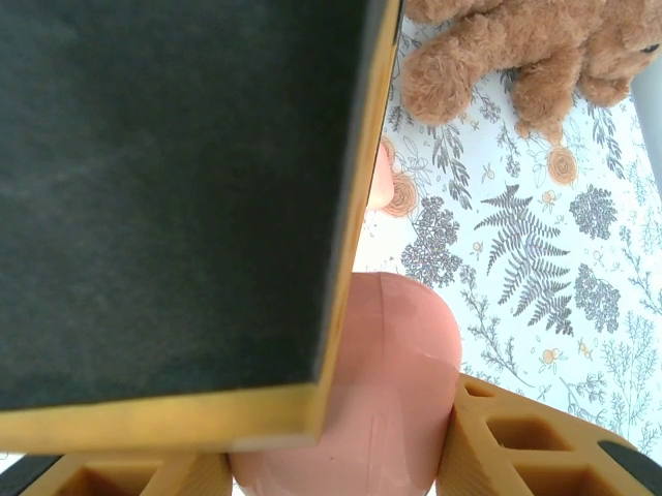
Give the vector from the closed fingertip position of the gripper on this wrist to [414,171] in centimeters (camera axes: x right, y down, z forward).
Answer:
(7.4, -10.3, 27.5)

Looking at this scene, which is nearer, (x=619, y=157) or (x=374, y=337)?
(x=374, y=337)

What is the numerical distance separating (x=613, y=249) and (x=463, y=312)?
0.641ft

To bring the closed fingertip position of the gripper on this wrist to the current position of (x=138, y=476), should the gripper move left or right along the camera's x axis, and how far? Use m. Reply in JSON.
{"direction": "left", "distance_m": 0.029}

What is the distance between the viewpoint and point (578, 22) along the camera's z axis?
0.357 m

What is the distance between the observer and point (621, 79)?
427 millimetres

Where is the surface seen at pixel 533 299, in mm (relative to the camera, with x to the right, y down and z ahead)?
(191, 50, 386)

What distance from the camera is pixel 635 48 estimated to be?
1.225 feet

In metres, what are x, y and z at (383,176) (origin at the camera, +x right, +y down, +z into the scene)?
(0.042, -0.058, 0.336)

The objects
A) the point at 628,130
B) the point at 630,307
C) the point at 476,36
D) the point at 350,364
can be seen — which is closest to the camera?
the point at 350,364

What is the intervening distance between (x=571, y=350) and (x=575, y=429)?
382 mm

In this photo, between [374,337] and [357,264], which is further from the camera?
[357,264]

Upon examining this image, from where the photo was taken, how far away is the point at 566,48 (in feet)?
1.223

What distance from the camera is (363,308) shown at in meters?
0.064

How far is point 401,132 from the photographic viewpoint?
37.1 centimetres

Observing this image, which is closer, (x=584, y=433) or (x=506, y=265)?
(x=584, y=433)

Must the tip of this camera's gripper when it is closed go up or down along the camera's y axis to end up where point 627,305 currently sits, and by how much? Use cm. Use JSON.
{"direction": "down", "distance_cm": 2.6}

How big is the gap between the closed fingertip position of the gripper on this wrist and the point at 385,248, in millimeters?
262

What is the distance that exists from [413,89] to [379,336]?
30.5 cm

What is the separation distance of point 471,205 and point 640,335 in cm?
23.3

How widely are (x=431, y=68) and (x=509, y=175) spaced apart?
0.468 feet

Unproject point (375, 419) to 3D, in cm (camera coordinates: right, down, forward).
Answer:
(0.7, 2.7, 6.4)

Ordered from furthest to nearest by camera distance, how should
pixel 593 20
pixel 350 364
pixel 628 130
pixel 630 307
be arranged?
pixel 628 130
pixel 630 307
pixel 593 20
pixel 350 364

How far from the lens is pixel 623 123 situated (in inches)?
17.80

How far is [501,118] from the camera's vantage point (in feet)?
1.329

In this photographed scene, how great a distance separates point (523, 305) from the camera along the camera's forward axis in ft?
1.254

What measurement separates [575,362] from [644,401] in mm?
93
